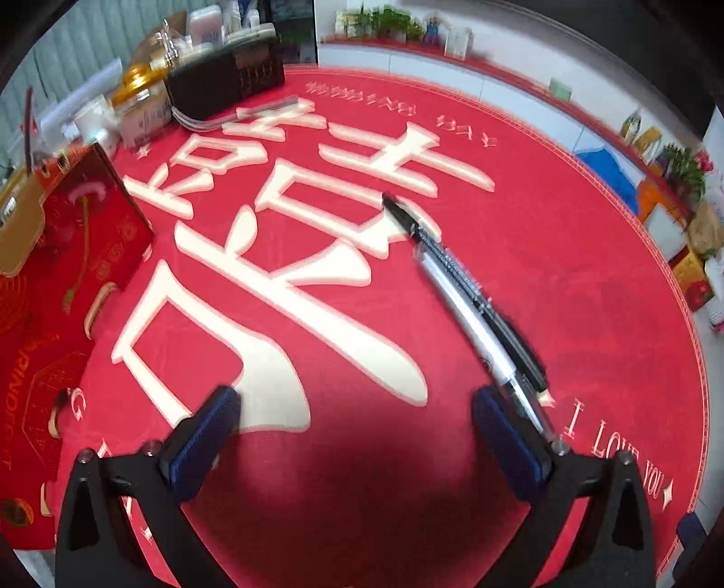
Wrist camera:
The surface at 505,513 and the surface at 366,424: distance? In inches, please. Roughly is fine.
Looks like 3in.
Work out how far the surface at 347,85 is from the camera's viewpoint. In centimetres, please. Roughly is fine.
28cm, roughly.
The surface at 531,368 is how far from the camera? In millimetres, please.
Roughly 110mm from the viewpoint.
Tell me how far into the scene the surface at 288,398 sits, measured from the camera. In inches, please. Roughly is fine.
Approximately 4in.
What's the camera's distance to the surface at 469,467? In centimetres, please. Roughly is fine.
It's roughly 10cm from the lens.
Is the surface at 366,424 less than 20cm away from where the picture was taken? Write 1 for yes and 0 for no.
1
